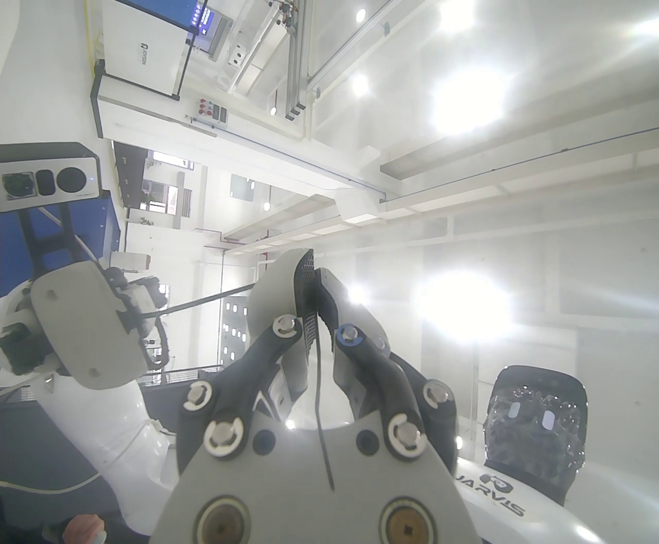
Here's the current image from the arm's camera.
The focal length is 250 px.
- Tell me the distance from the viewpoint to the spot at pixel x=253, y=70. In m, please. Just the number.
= 4.62
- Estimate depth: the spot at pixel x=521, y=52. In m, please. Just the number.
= 2.68
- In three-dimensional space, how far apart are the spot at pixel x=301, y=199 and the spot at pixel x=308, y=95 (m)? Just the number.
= 2.10
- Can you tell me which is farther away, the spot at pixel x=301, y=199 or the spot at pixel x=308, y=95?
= spot at pixel x=301, y=199
